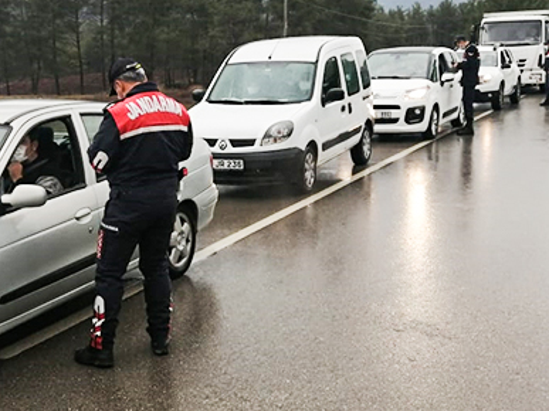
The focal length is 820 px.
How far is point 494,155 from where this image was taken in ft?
47.2

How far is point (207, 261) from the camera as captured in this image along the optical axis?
745cm

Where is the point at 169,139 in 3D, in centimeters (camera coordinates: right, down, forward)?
(-64, -40, 496)

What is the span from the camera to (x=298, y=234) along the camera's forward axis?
8574 mm

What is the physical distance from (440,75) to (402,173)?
5.44m

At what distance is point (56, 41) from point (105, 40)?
412cm

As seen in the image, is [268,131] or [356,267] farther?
[268,131]

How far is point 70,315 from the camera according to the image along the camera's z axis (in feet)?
19.1

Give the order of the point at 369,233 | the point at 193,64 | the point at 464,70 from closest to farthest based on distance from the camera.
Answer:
the point at 369,233 → the point at 464,70 → the point at 193,64

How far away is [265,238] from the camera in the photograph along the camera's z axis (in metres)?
8.37

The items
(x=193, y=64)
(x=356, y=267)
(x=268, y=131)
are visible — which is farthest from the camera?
(x=193, y=64)

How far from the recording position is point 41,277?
5.08 meters

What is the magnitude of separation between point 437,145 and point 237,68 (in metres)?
5.37

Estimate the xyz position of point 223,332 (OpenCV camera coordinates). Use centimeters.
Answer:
(-35, 85, 556)

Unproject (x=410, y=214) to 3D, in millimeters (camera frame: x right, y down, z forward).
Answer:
(1533, 99, 9494)

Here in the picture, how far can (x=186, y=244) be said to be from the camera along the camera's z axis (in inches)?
271

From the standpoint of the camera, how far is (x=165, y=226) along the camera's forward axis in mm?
5065

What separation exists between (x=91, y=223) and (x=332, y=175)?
7.30m

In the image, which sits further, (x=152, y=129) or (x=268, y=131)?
(x=268, y=131)

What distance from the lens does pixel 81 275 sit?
5523 millimetres

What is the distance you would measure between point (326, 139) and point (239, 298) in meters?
5.46

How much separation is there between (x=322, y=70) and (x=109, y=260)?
732 cm

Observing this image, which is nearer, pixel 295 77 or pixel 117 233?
pixel 117 233
